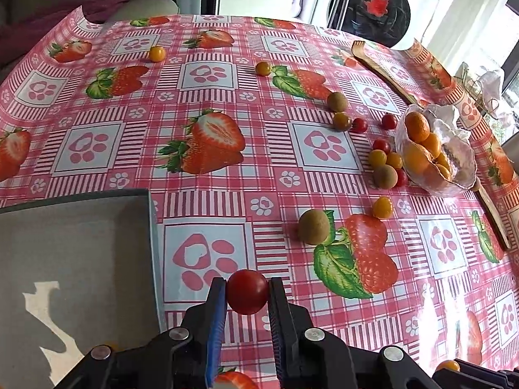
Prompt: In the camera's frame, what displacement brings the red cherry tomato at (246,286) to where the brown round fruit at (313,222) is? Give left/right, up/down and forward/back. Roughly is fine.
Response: 0.05 m to the right; 0.03 m up; 0.07 m forward

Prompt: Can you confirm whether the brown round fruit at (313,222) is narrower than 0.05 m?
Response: yes

